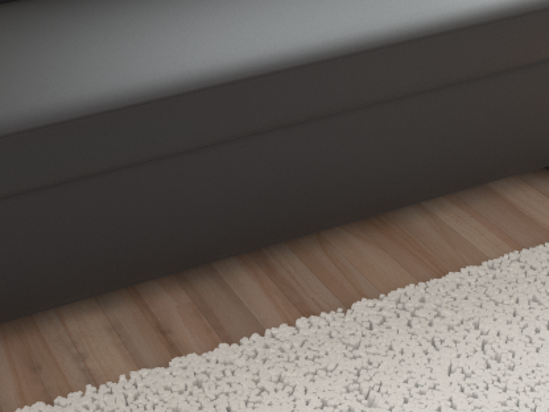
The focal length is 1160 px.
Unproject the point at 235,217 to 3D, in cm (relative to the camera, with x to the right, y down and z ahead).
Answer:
(-8, 2, 231)

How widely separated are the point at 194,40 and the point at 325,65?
261 millimetres

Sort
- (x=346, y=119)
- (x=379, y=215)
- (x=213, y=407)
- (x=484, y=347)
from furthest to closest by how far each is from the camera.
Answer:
(x=379, y=215) > (x=346, y=119) > (x=484, y=347) > (x=213, y=407)

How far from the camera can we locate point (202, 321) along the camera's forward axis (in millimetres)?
2274

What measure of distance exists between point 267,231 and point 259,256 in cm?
11

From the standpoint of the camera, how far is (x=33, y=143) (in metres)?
2.00

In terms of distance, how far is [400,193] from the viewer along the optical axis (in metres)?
2.49

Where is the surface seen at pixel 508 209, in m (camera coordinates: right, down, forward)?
(0.51, 0.00, 2.61)

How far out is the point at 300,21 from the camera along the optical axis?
2.32 m

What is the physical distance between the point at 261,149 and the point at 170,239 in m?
0.25

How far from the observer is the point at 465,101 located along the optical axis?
2.45m

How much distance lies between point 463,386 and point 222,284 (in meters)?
0.55

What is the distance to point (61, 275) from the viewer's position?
218cm

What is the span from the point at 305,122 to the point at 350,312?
38cm

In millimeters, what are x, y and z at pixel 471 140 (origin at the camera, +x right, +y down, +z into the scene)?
(416, -141, 2507)

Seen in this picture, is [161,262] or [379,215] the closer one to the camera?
[161,262]

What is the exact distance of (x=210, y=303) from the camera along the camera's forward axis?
2.32m

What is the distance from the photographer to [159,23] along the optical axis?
2.33m

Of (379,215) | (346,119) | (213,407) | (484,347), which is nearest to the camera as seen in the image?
(213,407)

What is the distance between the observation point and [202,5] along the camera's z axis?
2.41m

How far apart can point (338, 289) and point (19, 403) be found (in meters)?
0.67

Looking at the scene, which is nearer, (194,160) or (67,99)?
(67,99)
